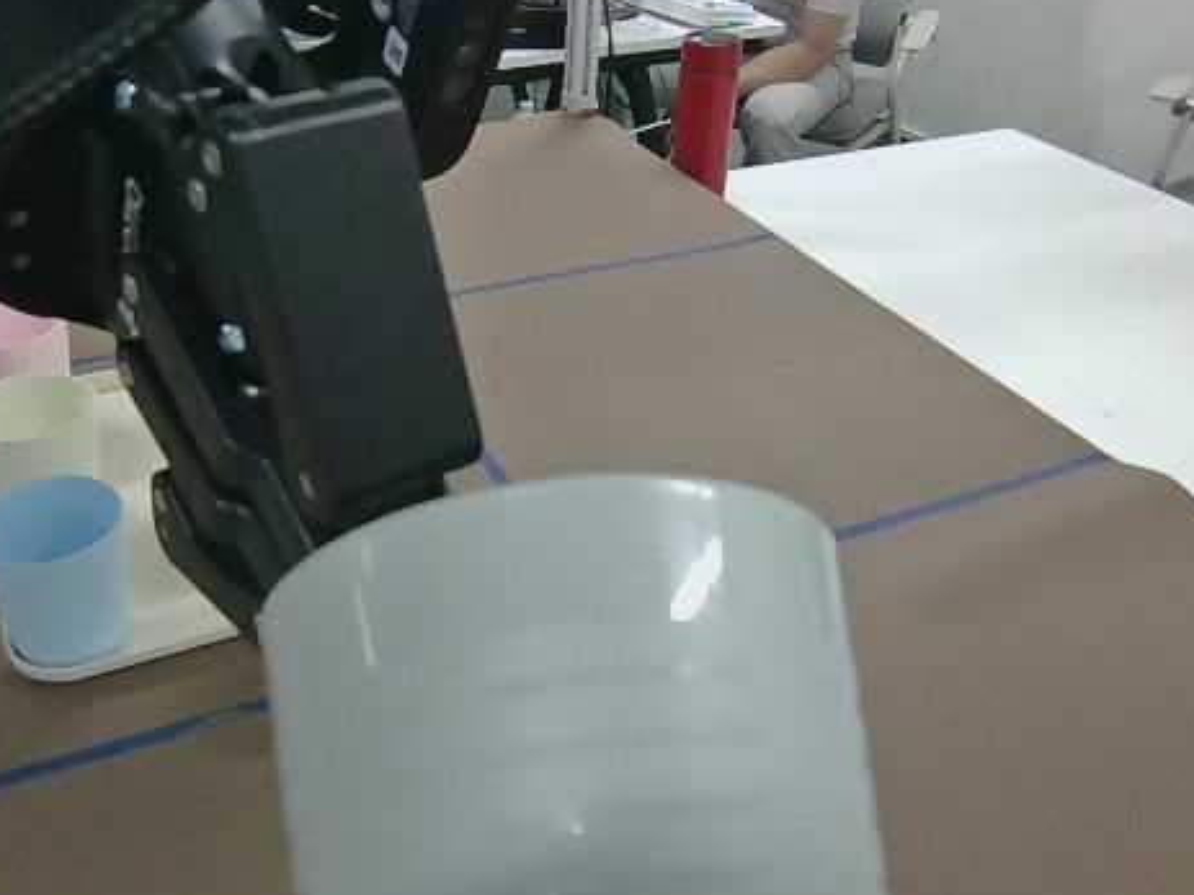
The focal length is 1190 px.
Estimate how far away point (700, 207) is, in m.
1.200
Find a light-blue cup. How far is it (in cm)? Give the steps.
Location: (50, 545)
Edges: (34, 480), (79, 663)
Apparent size = sqrt((79 - 34)^2 + (663 - 480)^2) = 188 px
Real size: about 10.0 cm
Depth = focal length * real size / apparent size = 1190 * 10.0 / 188 = 63.3 cm
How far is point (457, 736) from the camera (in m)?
0.136
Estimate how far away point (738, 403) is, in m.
0.882
